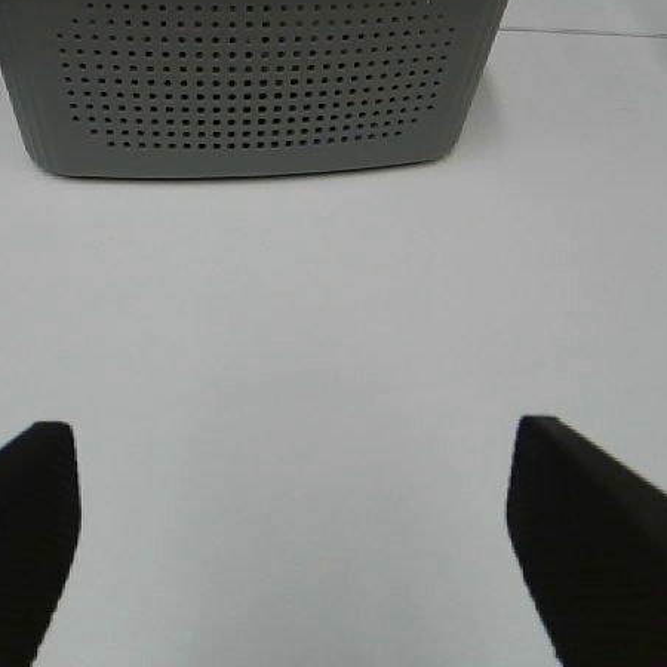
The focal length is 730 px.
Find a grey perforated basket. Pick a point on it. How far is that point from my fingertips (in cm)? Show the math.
Where the fingertips would meet: pixel (291, 470), depth ≈ 12.1 cm
Grey perforated basket: pixel (243, 89), depth ≈ 47.9 cm
Forward = object depth − fingertip depth = 47.9 − 12.1 = 35.8 cm
Right of the fingertips ≈ -3.2 cm
Down from the fingertips ≈ -15.6 cm
Distance = √(forward² + right² + down²) = √(35.8² + (-3.2)² + (-15.6)²) = 39.2 cm
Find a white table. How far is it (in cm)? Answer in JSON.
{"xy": [295, 341], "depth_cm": 45.3}
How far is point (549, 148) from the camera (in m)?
0.600
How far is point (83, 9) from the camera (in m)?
0.427
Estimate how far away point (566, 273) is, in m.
0.508
